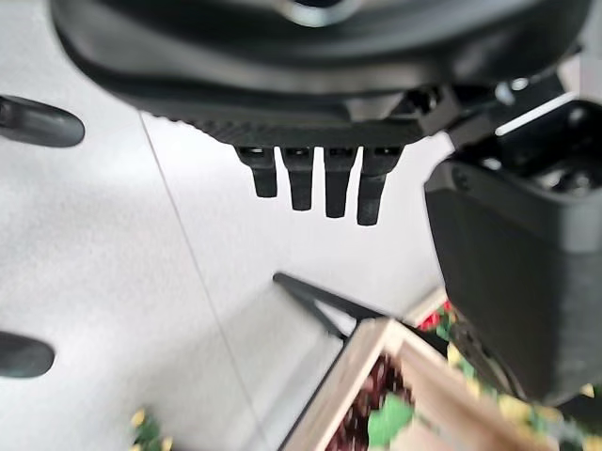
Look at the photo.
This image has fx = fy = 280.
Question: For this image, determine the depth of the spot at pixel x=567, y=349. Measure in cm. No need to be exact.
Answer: 6 cm.

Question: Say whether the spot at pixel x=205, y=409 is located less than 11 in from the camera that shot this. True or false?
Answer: False.

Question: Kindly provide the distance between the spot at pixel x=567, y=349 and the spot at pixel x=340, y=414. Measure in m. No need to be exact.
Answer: 0.32 m.

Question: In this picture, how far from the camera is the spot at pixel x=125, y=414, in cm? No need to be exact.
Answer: 55 cm.

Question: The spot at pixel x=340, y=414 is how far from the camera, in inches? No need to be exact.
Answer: 13 in.

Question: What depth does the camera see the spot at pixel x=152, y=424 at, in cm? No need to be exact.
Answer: 58 cm.

